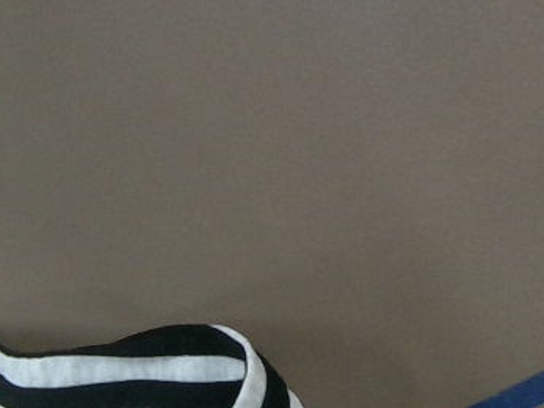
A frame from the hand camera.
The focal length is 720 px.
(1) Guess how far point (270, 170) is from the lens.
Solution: Point (270, 170) appears at a camera distance of 24.1 cm.
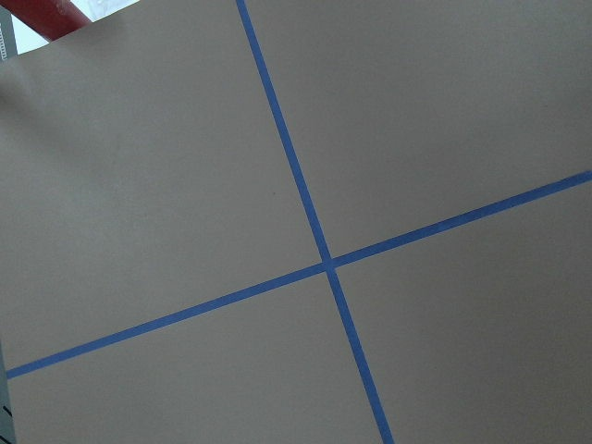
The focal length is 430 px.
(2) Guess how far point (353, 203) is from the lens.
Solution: Point (353, 203) appears at a camera distance of 44.6 cm.
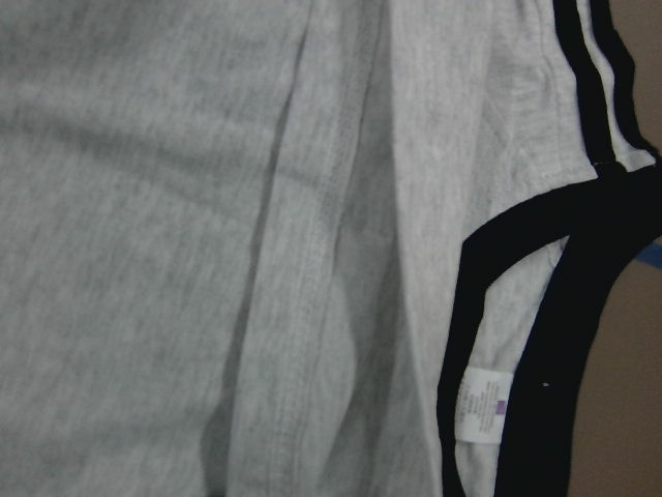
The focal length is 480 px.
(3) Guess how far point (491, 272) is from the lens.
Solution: Point (491, 272) appears at a camera distance of 17.1 cm.
